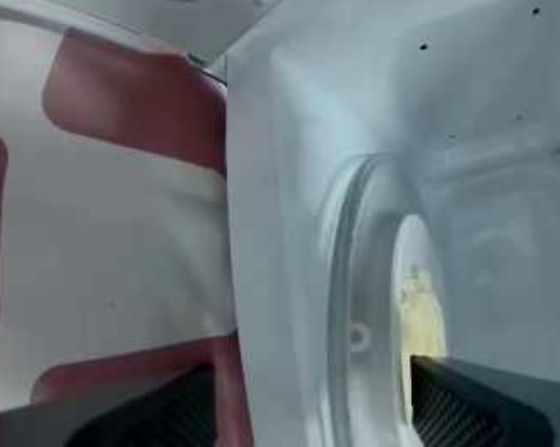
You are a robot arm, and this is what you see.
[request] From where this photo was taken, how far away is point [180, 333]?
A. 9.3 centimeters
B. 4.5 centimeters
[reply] A. 9.3 centimeters
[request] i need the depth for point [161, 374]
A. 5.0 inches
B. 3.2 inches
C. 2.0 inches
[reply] B. 3.2 inches
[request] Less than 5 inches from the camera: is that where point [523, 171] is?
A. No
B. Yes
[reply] A. No
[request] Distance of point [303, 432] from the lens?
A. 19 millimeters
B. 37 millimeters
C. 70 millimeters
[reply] C. 70 millimeters
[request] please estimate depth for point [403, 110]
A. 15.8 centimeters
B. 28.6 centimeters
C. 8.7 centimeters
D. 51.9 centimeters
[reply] A. 15.8 centimeters
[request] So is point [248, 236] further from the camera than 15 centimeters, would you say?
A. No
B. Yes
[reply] A. No
